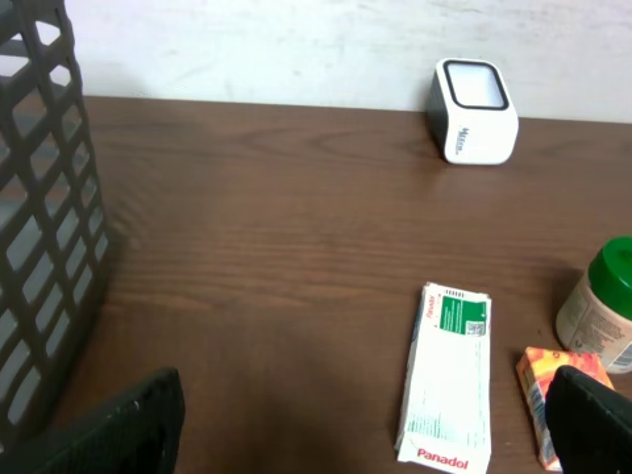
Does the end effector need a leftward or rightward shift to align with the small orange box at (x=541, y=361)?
right
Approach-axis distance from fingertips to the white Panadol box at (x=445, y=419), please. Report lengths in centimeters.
11.1 centimeters
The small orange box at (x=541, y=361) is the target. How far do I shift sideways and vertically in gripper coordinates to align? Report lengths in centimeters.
right 11.9 centimeters; down 12.9 centimeters
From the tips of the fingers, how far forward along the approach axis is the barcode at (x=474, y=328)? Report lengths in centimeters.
17.9 centimeters
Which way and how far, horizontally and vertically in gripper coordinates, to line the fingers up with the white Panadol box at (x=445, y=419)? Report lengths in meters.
right 0.049 meters; down 0.138 meters
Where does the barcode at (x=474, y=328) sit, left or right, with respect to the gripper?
right
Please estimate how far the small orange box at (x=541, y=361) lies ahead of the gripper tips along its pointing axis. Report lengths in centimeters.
15.1 centimeters
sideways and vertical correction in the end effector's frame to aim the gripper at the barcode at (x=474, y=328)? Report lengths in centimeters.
right 8.0 centimeters; down 12.3 centimeters
